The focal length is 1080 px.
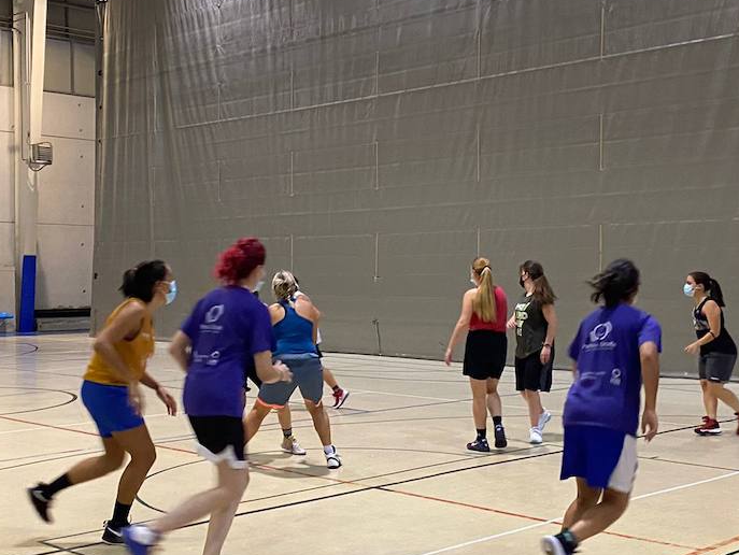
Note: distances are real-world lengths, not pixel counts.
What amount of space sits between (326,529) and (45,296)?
2551 cm

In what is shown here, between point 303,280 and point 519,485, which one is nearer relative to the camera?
point 519,485

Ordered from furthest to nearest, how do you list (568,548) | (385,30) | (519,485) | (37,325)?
(37,325) > (385,30) > (519,485) > (568,548)

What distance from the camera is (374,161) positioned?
71.0ft

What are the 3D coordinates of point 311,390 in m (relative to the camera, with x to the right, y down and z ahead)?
(-0.49, 0.96, 9.04)

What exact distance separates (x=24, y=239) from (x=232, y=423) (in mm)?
26026

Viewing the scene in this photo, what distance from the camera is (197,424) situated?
5.34 metres

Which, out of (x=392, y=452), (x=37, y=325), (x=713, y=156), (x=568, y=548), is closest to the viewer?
(x=568, y=548)

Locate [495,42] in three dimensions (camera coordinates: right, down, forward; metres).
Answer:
(2.25, -4.23, 19.53)

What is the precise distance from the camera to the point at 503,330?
10110 mm

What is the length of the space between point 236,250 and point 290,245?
17.7 m

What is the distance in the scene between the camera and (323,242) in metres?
22.6

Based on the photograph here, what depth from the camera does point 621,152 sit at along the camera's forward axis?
58.0ft

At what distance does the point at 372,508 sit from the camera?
7425mm

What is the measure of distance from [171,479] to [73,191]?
24.5 metres

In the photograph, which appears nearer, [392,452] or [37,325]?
[392,452]

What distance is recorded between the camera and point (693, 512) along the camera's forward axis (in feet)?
23.9

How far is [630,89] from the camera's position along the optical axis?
1757 cm

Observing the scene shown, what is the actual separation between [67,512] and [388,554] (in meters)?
2.44

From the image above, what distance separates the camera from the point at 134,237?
27.2 meters

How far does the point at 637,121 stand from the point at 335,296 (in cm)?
771

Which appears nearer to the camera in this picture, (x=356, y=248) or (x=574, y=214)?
(x=574, y=214)

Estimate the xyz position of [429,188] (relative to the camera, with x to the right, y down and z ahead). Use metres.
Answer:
(1.14, -1.69, 20.65)
